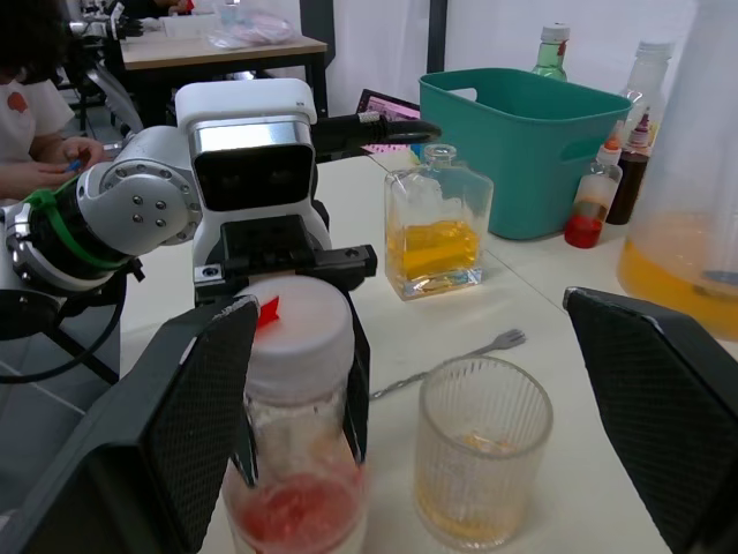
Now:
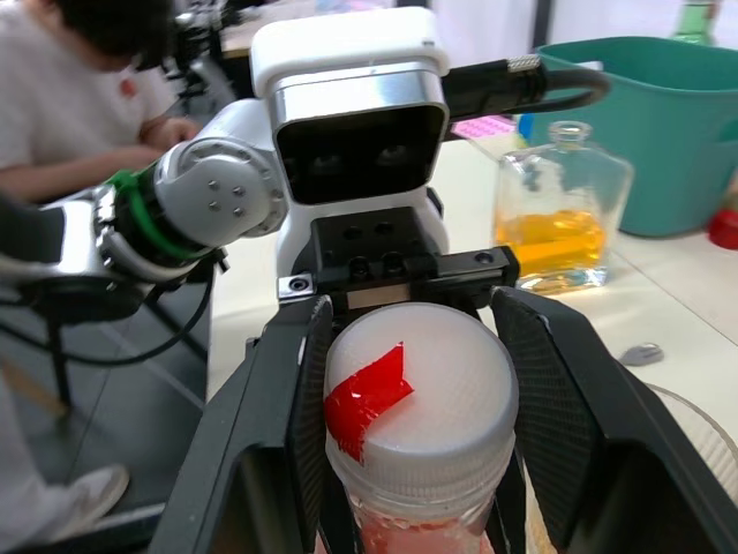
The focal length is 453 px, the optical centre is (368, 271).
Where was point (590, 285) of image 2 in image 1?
[471, 283]
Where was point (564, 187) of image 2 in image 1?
[440, 200]
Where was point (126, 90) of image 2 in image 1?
[14, 104]
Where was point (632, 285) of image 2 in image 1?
[504, 282]
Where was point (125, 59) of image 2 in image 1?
[11, 71]
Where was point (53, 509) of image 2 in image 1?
out of view
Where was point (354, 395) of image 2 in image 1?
moved
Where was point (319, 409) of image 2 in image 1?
on the gripper
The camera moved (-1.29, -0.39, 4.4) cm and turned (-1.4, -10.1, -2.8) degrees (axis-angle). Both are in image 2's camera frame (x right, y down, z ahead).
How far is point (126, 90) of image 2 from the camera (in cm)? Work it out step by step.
In image 1: (14, 104)
Lens distortion: small
Corrected for the turn = (14, 104) rotated by (1.4, 10.1, 2.8) degrees = (133, 96)
Parallax in x = 133 - 126 = 7 px, too small to triangulate
Depth ≈ 91.9 cm
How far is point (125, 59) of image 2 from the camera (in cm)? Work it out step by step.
In image 1: (11, 71)
Lens distortion: small
Corrected for the turn = (11, 71) rotated by (1.4, 10.1, 2.8) degrees = (132, 66)
Parallax in x = 132 - 125 = 7 px, too small to triangulate
Depth ≈ 89.4 cm
